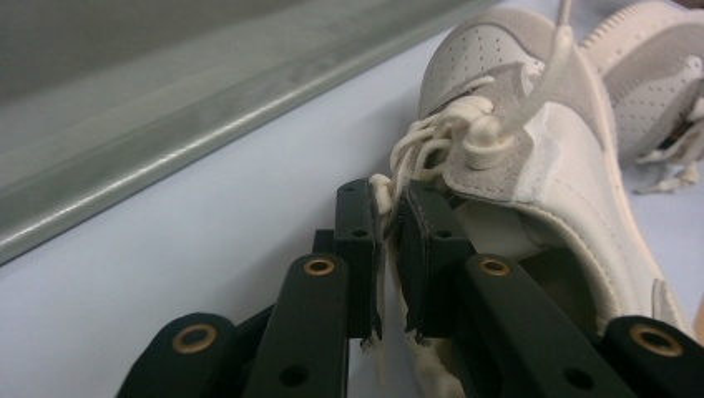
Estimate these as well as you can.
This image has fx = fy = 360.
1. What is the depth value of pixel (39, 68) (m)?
0.175 m
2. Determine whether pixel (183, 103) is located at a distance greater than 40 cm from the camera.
nope
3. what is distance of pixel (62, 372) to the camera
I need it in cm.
11.3 cm
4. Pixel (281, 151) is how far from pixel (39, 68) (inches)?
5.0 in
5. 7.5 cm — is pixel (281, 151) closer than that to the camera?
nope
